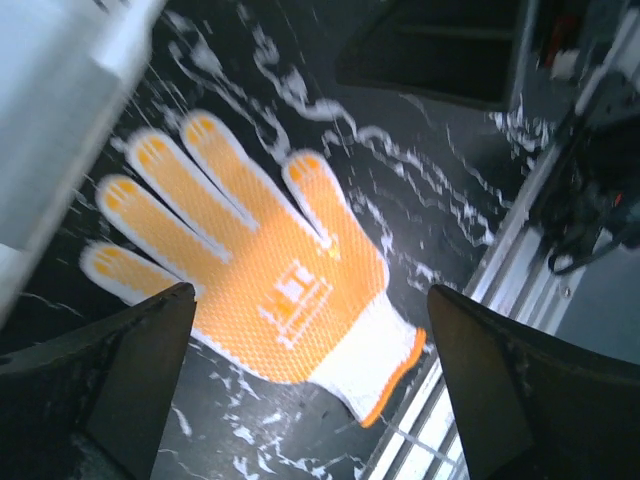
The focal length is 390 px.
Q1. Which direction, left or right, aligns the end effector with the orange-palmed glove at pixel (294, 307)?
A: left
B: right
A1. A

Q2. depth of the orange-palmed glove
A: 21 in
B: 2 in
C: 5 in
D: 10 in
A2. D

